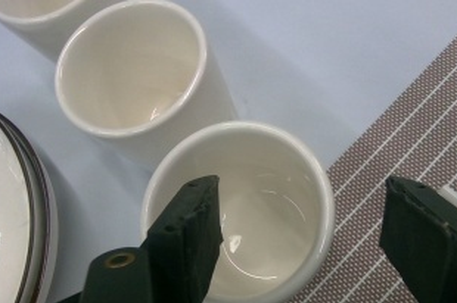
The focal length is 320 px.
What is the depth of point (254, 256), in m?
0.165
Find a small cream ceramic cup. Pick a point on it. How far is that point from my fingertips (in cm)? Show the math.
Where the fingertips would meet: pixel (297, 195), depth ≈ 11.2 cm
Small cream ceramic cup: pixel (241, 214), depth ≈ 17.2 cm
Ahead = object depth - fingertip depth = 17.2 - 11.2 = 6.0 cm
Right of the fingertips ≈ -2.6 cm
Down from the fingertips ≈ 1.4 cm
Straight-line distance = √(ahead² + right² + down²) = √(6.0² + (-2.6)² + 1.4²) = 6.7 cm
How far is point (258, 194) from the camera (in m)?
0.173
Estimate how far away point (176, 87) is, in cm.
17.9
